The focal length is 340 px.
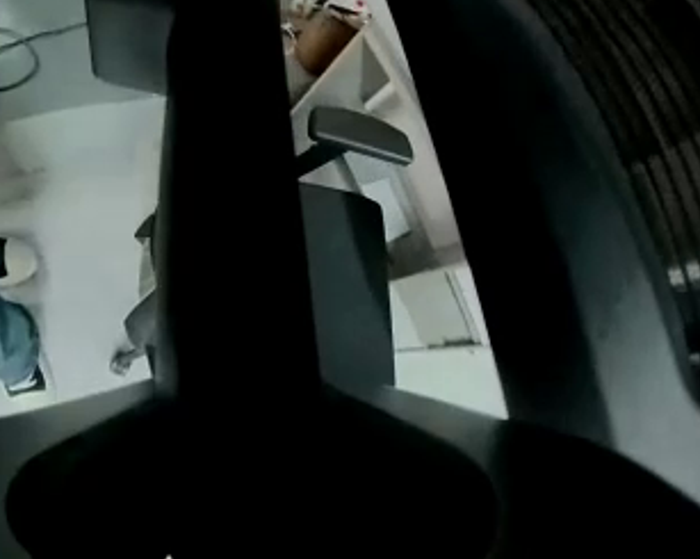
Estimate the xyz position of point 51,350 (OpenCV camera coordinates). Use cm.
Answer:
(-76.8, 23.1, 70.0)

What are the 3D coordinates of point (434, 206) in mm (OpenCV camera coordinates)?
(298, -244, 1205)

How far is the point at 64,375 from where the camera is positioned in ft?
2.342

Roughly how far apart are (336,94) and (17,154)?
39.98 inches

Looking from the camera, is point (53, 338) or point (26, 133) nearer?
point (26, 133)

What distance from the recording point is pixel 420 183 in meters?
1.211

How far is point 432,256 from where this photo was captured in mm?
1246

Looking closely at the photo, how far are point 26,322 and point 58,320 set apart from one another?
0.120 metres

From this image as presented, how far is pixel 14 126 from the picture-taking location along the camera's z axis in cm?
49.8

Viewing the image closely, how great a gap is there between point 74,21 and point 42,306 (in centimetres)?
82.9

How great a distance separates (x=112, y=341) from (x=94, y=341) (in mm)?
51

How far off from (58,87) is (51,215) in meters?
0.385

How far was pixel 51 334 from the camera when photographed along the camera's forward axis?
0.706 m

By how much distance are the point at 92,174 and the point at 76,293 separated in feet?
1.233

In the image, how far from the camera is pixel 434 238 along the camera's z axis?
124.3 centimetres

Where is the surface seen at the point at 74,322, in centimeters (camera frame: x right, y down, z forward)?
(-72.9, 15.2, 74.6)

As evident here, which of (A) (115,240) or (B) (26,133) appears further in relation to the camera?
(A) (115,240)

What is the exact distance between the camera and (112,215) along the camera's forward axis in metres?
0.844

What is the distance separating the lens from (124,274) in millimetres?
848

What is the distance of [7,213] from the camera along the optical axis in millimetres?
652
